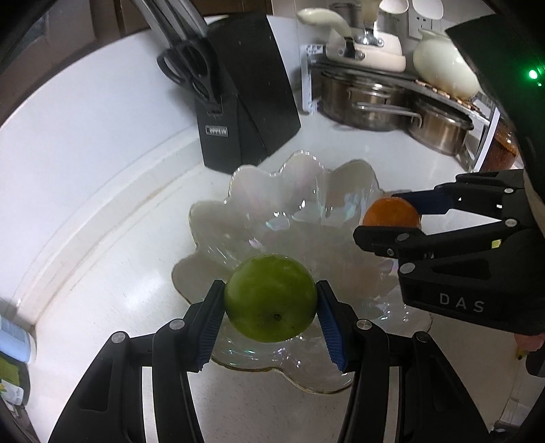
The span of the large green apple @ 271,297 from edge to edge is 5 cm.
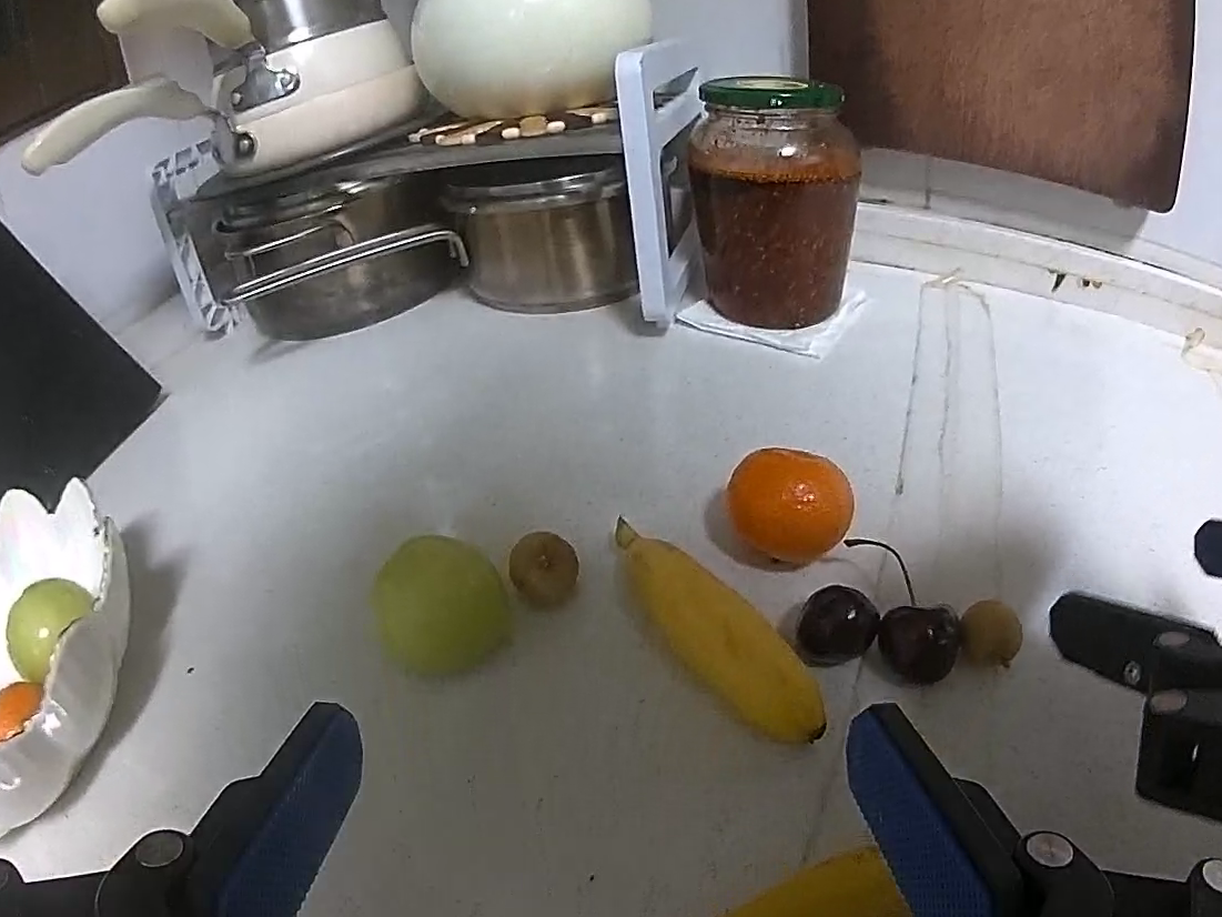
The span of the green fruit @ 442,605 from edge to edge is 4 cm.
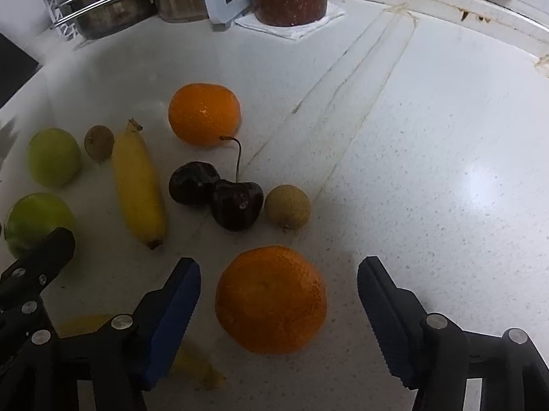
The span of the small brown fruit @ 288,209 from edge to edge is 2 cm.
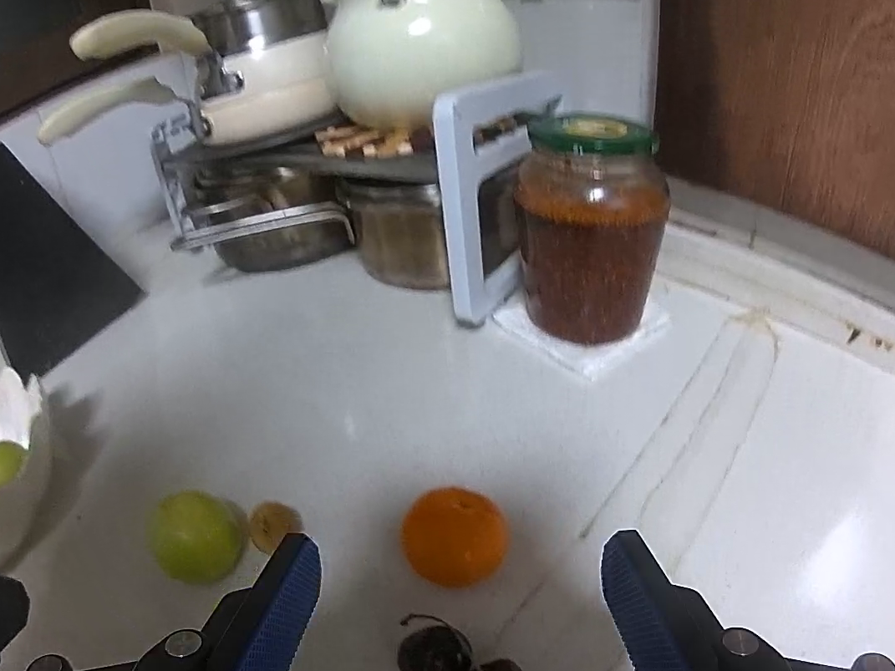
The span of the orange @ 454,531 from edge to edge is 5 cm.
